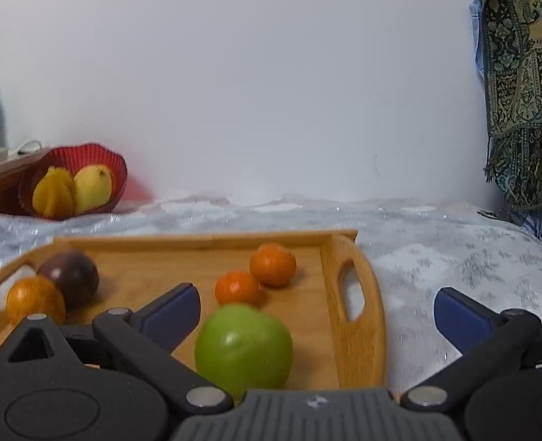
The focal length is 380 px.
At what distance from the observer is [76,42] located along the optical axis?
0.70m

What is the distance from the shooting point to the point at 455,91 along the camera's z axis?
0.65 m

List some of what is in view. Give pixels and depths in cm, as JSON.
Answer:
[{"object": "shiny tablecloth", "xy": [476, 269], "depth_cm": 36.4}, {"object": "tray", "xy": [359, 330], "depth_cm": 24.7}, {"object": "tangerines", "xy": [237, 288], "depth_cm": 30.3}, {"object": "green apple", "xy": [244, 348], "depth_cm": 19.6}]

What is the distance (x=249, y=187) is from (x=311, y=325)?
50.1 cm

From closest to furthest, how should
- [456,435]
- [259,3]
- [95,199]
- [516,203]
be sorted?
[456,435]
[516,203]
[95,199]
[259,3]

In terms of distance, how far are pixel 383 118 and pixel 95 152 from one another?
57.8 cm

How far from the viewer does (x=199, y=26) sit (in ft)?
2.19

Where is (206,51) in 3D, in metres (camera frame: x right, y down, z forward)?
(-0.134, -0.324, 0.682)

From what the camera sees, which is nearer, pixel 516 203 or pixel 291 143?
pixel 516 203

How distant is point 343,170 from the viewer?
28.62 inches

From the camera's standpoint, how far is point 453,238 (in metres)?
0.45

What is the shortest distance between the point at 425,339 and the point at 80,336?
10.01 inches

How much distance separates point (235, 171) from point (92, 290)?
0.47 m

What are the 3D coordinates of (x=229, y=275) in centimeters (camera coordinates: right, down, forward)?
(-3.6, 4.6, 31.6)

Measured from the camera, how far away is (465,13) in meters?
0.59

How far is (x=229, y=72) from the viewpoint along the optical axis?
2.269 ft

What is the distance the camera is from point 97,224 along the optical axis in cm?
54.5

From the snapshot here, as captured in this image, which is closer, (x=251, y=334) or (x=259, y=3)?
(x=251, y=334)
